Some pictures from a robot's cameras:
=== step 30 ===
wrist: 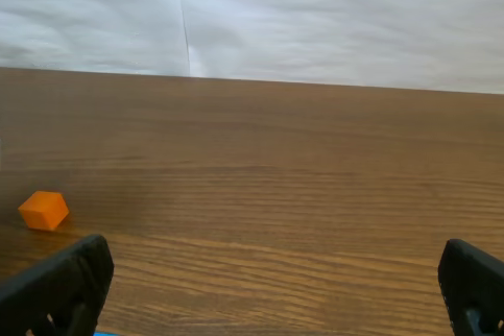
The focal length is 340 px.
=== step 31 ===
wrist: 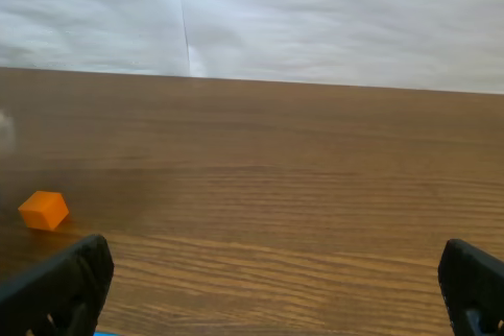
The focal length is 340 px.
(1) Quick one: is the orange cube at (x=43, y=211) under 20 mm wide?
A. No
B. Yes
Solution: A. No
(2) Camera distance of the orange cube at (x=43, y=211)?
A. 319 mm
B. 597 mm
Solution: A. 319 mm
